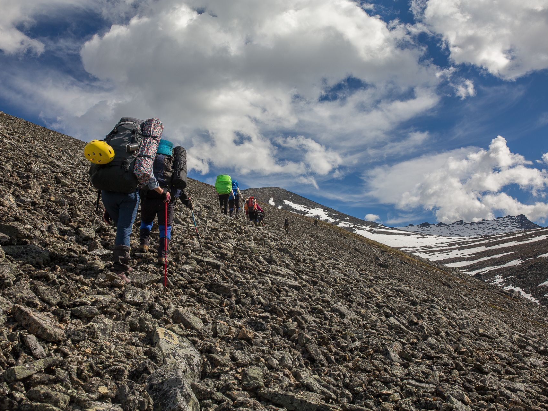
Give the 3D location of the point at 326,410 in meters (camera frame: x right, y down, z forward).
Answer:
(0.66, 2.63, 4.28)

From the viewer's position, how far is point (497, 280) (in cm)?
6287

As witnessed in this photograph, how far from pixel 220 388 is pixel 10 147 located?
39.3 feet

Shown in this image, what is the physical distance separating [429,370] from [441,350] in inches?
57.6

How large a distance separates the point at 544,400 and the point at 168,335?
24.0 feet

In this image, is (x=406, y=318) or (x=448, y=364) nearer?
(x=448, y=364)

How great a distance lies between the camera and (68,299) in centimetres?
448

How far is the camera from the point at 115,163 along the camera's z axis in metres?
5.35

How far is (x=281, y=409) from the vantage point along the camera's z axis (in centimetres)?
405

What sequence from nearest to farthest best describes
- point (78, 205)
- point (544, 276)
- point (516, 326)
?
point (78, 205)
point (516, 326)
point (544, 276)

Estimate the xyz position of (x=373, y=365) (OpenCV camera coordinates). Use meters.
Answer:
(1.75, 2.80, 5.89)

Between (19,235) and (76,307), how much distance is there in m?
2.18

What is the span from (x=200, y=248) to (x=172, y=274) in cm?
178

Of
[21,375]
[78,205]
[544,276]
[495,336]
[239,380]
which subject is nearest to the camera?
[21,375]

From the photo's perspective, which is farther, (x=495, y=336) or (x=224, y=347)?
(x=495, y=336)

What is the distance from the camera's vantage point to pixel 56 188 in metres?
8.95

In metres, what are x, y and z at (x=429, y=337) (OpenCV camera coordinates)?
(3.71, 3.15, 8.04)

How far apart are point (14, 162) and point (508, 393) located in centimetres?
1317

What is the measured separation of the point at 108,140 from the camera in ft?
18.2

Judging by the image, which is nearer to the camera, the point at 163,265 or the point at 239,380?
the point at 239,380

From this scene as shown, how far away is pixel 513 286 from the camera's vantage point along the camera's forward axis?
56.0 m

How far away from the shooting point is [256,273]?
8.54 m

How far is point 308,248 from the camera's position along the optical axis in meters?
15.8
